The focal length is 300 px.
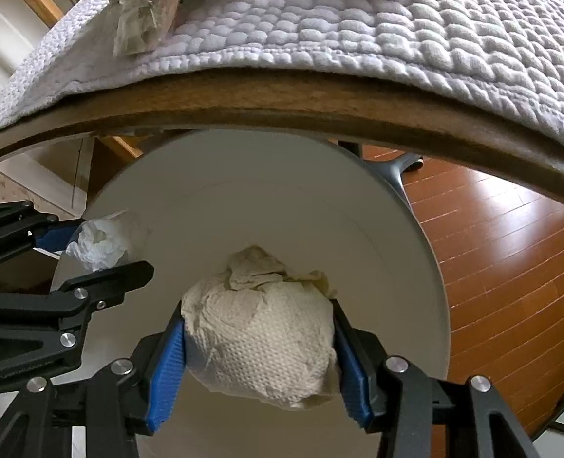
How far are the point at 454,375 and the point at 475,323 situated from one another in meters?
0.177

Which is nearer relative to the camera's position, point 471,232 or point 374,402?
point 374,402

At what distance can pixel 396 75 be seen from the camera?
0.278ft

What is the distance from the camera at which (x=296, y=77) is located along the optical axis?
9.9cm

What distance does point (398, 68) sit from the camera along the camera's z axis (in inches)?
3.32

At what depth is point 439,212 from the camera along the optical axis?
0.955 meters

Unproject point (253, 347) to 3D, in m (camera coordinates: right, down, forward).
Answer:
(-0.009, 0.038, 0.092)

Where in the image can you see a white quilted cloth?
(420, 22)

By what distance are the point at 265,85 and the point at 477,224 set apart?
3.476 ft

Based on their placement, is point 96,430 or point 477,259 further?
point 477,259

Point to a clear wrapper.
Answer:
[150, 2]

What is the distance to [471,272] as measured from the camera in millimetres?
856

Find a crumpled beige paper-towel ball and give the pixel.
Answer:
[265,338]

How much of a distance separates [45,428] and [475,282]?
1.069 m

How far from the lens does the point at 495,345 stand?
2.480 ft

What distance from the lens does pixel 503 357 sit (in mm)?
732

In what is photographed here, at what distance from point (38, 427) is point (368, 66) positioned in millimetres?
144

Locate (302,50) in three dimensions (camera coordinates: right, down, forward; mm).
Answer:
(8, -65, 96)

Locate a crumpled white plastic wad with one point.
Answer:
[101,241]

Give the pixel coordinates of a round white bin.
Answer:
(396, 211)

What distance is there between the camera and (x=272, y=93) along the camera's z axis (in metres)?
0.099

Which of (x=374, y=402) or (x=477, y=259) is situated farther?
(x=477, y=259)
